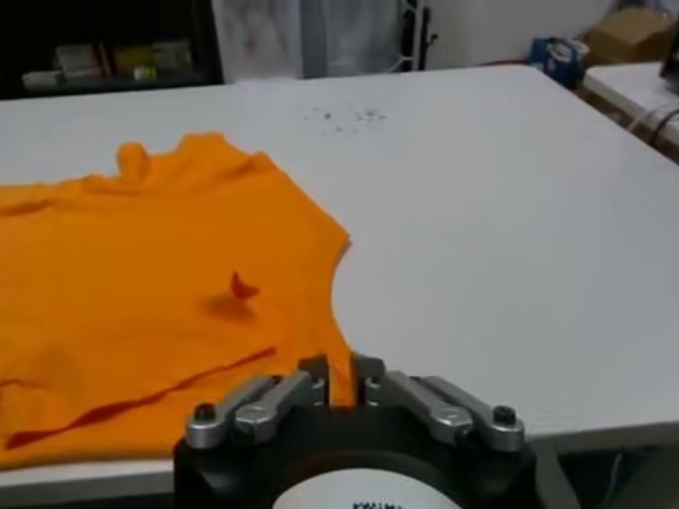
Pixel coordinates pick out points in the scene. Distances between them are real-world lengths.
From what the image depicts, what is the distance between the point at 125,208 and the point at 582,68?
2075 mm

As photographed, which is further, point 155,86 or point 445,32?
point 445,32

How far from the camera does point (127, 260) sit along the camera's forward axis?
35.9cm

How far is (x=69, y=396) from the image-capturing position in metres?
0.261

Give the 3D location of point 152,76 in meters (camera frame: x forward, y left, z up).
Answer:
(1.699, 0.717, 0.682)

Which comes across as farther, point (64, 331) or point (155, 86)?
point (155, 86)

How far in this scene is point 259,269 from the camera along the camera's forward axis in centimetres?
35.1

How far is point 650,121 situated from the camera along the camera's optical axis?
1.772ft

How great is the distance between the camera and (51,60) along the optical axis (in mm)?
1763

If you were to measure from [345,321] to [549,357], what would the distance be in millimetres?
131

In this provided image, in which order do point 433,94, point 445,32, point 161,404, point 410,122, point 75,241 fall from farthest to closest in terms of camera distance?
point 445,32
point 433,94
point 410,122
point 75,241
point 161,404

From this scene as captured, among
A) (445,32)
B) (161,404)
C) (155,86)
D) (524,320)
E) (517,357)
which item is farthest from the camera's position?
(445,32)

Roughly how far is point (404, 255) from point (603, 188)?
22.0cm

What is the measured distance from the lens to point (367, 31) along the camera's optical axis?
1.971 m

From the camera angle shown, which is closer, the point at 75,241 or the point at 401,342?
the point at 401,342

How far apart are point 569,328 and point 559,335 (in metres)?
0.010

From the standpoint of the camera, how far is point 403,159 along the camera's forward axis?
0.491 meters

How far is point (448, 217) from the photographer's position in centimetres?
40.5

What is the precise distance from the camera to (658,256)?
360 millimetres

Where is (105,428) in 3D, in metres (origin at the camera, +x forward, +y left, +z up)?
(0.247, 0.132, -0.098)

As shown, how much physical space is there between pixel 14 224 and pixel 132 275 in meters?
0.157

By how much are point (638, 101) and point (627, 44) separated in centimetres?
157.2

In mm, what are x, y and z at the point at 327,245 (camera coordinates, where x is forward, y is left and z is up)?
(372, 11, 7)
